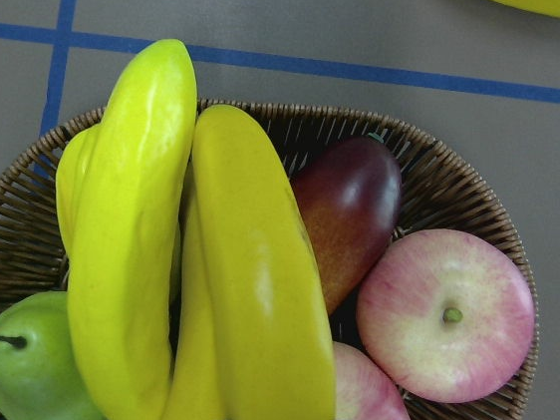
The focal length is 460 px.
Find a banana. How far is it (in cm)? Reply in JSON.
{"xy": [273, 338], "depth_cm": 13.4}
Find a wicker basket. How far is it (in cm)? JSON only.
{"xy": [12, 258], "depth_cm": 26.3}
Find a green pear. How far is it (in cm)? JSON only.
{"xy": [29, 378], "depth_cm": 19.4}
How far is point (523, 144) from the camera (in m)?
0.305
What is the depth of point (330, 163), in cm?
24.1
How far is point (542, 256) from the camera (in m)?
0.299
